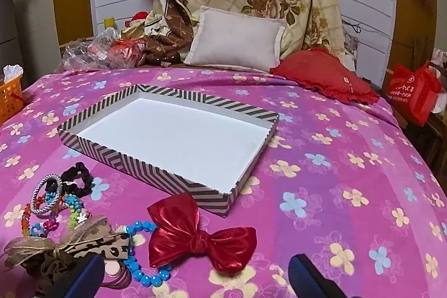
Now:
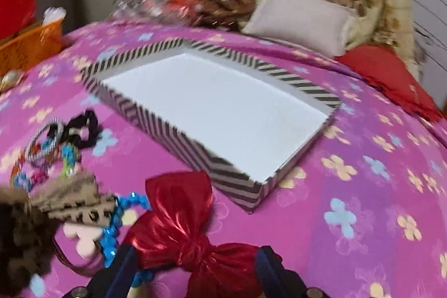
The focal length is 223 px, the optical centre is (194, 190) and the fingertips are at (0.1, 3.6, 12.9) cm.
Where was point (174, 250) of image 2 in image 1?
[184, 245]
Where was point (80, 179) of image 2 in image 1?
[95, 223]
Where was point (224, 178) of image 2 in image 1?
[201, 197]
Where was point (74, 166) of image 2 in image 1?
[81, 211]
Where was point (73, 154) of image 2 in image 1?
[78, 202]
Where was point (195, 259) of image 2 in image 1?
[204, 245]
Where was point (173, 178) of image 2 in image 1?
[167, 202]
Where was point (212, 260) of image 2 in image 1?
[214, 244]
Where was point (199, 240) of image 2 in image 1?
[200, 235]
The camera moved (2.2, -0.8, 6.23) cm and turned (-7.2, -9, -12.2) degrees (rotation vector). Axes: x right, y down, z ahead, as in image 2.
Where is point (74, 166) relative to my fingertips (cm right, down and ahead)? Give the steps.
Match in image 1: (81, 211)
Lens distortion: large, but it mostly cancels out here
Without the rotation = (81, 211) rotated by (7.2, 9, 12.2) degrees = (123, 163)
Disparity in x = 123 − 74 = 49 px
Pixels from centre = 123 − 194 = -71 px
Depth = (focal length × move right − pixels from centre × move ahead) / disparity = (223 × 2.2 − (-71) × 6.23) / 49 = (490.6 − (-442.33)) / 49 = 932.93 / 49 = 19.0 cm
Right of the camera ≈ -11.5 cm
Down from the camera ≈ -2.3 cm
From the fingertips = (right, down, depth) − fingertips = (-11.5, -2.3, 19.0) − (0.1, 3.6, 12.9) = (-11.6, -5.9, 6.1) cm
Between the fingers? no
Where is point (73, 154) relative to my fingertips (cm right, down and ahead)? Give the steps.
Match in image 1: (78, 202)
Lens distortion: large, but it mostly cancels out here
Without the rotation = (78, 202) rotated by (7.2, 9, 12.2) degrees = (122, 154)
Disparity in x = 122 − 73 = 49 px
Pixels from centre = 122 − 194 = -72 px
Depth = (focal length × move right − pixels from centre × move ahead) / disparity = (223 × 2.2 − (-72) × 6.23) / 49 = (490.6 − (-448.56)) / 49 = 939.16 / 49 = 19.2 cm
Right of the camera ≈ -11.8 cm
Down from the camera ≈ -3.5 cm
From the fingertips = (right, down, depth) − fingertips = (-11.8, -3.5, 19.2) − (0.1, 3.6, 12.9) = (-11.9, -7.1, 6.3) cm
Between the fingers? no
